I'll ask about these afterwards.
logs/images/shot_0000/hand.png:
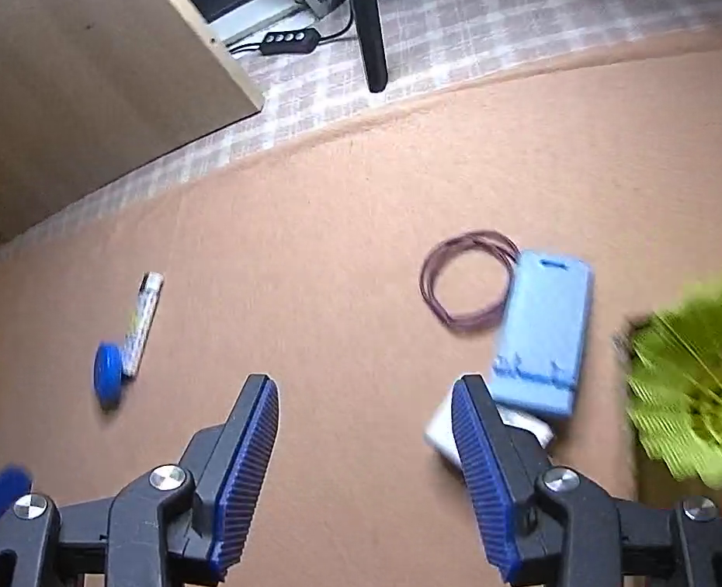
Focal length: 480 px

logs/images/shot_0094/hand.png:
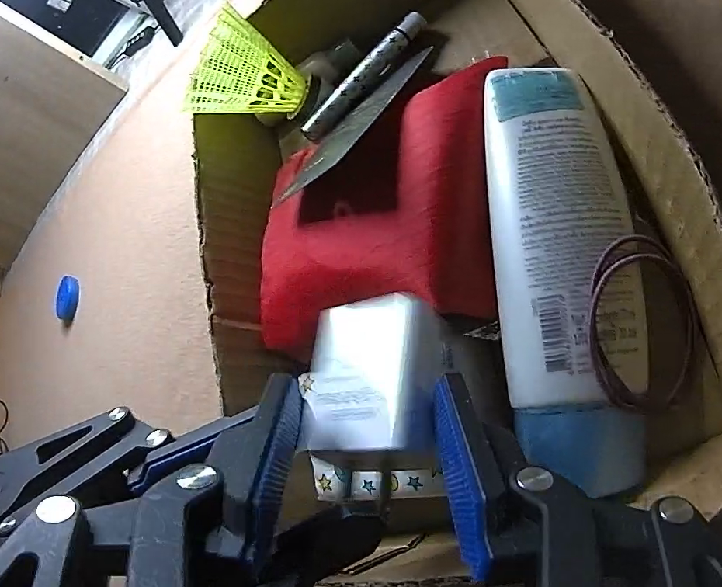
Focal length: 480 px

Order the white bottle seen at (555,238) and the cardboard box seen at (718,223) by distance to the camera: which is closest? It's the cardboard box.
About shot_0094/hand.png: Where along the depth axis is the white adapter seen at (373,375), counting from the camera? The white adapter seen at (373,375) sits about 12.5 centimeters away.
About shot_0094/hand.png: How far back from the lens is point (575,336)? About 12.4 centimeters.
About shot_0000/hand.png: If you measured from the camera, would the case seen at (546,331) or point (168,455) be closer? I'd say the case seen at (546,331).
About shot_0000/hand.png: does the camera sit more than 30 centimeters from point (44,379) yes
